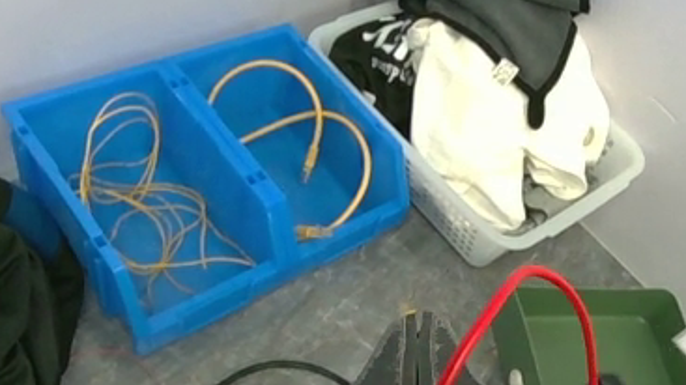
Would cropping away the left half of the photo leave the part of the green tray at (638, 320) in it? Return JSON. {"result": "yes"}
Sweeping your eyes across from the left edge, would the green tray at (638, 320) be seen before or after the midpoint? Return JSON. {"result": "after"}
